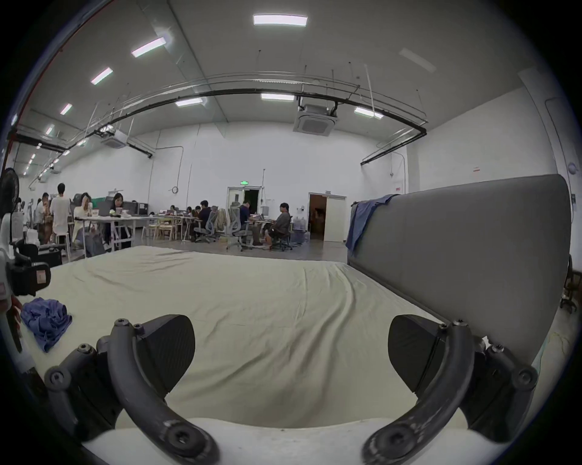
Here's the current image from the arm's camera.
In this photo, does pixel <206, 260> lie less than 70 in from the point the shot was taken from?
Yes.
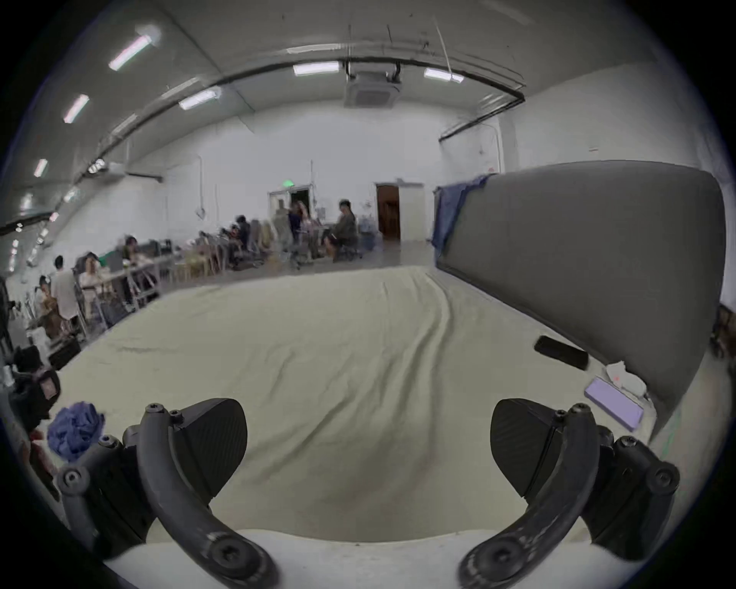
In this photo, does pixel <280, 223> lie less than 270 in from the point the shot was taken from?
Yes.
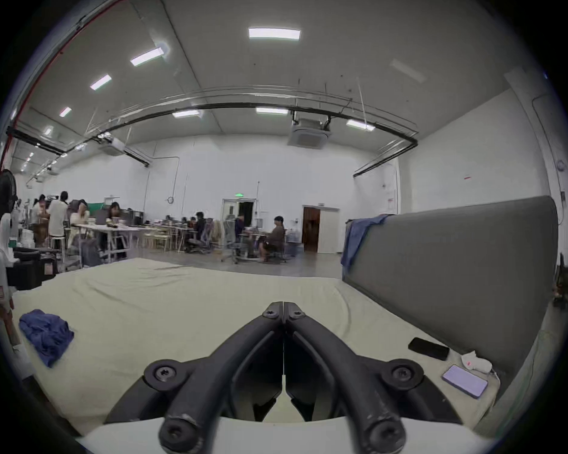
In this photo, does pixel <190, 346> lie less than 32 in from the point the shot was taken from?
Yes.
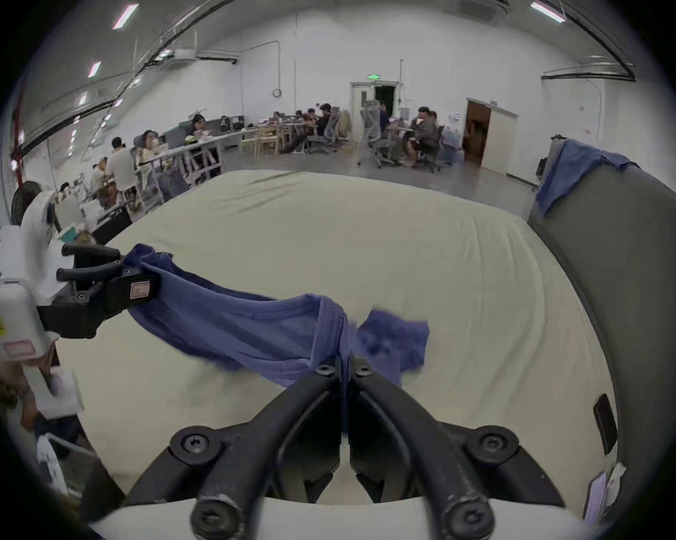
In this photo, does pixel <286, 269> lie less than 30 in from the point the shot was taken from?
Yes.
